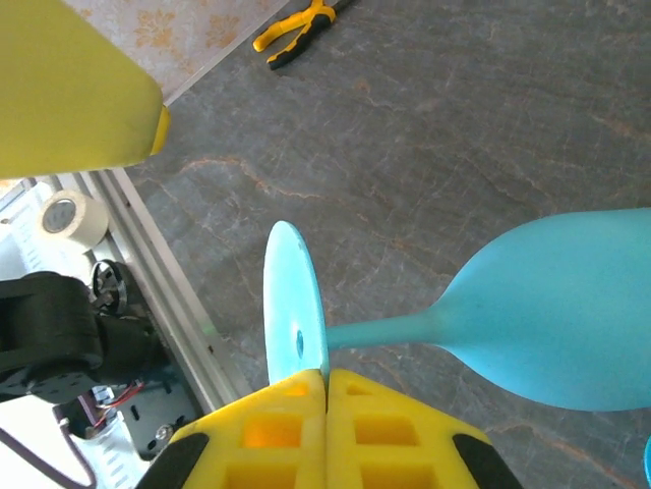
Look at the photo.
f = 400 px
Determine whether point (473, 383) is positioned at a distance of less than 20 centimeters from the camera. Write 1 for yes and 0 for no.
0
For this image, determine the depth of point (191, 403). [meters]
0.363 meters
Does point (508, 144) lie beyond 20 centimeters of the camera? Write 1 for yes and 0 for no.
1
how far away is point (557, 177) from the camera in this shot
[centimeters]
33.5 centimeters
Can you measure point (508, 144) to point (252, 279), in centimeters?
26.9 centimeters
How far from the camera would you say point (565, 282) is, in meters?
0.127 meters
